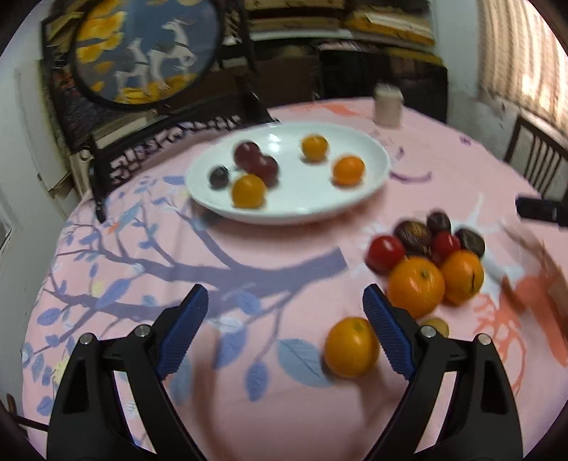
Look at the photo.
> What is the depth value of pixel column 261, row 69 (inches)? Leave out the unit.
35.2
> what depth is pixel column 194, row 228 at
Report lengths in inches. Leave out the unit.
9.0
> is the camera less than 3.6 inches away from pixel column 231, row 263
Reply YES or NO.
NO
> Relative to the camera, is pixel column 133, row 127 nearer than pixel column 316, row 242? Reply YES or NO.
NO
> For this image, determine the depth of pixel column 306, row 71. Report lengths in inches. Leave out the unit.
36.6
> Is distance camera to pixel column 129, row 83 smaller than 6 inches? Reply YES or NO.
NO
